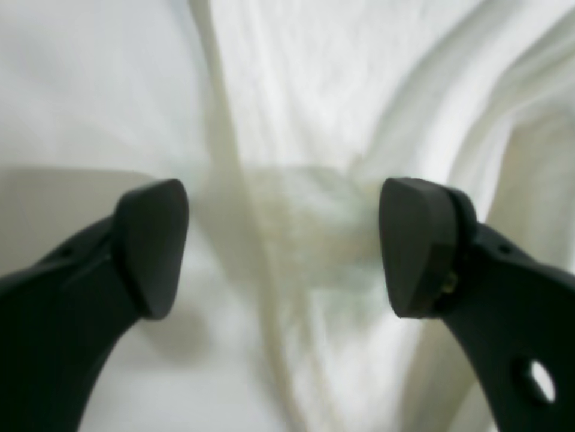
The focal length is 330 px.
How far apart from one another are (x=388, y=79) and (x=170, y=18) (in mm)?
84

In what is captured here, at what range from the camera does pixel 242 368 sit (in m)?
0.13

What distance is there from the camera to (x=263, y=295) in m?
0.12

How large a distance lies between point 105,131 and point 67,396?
90 mm

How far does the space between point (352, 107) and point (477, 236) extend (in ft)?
0.23

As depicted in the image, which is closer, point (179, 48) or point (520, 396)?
point (520, 396)

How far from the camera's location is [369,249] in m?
0.12

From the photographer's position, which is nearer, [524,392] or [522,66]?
[524,392]

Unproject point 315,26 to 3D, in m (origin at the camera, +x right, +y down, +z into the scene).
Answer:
(0.010, -0.071, 0.122)

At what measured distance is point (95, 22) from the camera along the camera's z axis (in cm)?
11.8

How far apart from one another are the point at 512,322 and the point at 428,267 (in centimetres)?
1.9

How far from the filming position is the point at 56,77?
11.9cm

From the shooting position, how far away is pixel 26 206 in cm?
12.1

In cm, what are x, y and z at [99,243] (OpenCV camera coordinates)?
(-4.4, 0.6, 7.6)

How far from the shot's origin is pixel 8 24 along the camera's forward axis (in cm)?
11.8

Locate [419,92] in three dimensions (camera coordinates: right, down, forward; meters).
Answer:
(0.051, -0.047, 0.124)

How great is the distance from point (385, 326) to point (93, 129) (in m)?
0.13

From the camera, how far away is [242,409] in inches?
5.04

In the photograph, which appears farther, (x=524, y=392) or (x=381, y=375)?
(x=381, y=375)

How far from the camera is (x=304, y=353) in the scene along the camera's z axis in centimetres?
12.6

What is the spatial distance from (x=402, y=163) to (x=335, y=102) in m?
0.04
